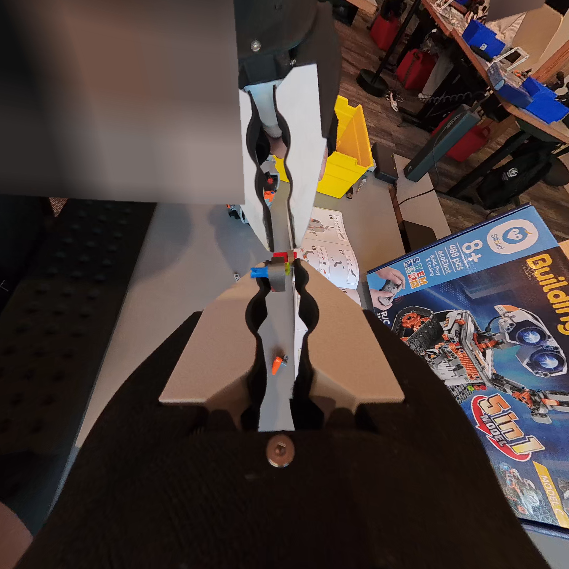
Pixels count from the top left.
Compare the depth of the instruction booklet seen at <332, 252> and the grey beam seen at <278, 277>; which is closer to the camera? The grey beam sits closer.
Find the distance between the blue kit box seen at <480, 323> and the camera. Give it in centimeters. Roughly 29.0 cm from the viewpoint.
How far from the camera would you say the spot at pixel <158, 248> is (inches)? 13.6 in, roughly.
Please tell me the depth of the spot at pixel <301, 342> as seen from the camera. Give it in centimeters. About 35.0 cm from the camera.
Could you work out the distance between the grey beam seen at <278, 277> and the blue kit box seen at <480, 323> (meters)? Just about 0.297 m.
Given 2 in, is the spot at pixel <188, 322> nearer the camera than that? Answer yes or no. no
